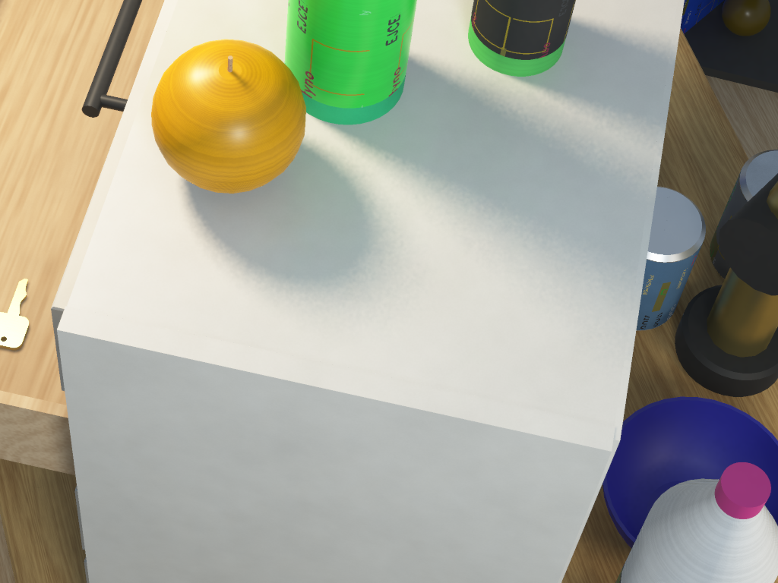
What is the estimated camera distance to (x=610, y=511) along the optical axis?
1.323 metres

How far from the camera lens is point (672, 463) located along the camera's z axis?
140.4 cm

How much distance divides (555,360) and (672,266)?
0.485m

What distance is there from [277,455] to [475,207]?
0.175m

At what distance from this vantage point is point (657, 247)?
4.564ft

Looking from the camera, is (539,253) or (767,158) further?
(767,158)

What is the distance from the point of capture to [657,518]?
43.82 inches

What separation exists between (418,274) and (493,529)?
15.7 cm

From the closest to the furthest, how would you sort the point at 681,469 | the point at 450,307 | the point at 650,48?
the point at 450,307
the point at 650,48
the point at 681,469

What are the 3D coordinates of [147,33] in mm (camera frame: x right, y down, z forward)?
(-177, -190, 1305)

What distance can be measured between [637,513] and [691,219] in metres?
0.236

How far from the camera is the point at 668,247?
4.567 feet

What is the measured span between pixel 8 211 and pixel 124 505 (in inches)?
9.79

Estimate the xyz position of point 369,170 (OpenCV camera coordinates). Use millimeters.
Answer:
(-11, -67, 990)

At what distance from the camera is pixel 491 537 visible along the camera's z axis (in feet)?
3.315

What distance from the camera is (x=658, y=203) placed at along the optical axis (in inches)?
55.71

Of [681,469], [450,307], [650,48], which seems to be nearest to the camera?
[450,307]

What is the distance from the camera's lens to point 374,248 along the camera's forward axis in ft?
3.154

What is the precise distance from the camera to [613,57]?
1051 mm

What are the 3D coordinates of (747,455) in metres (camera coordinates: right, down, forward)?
(0.279, 0.128, 1.388)

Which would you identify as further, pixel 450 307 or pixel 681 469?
pixel 681 469

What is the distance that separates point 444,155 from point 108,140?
0.339 meters

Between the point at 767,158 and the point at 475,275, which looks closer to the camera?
the point at 475,275
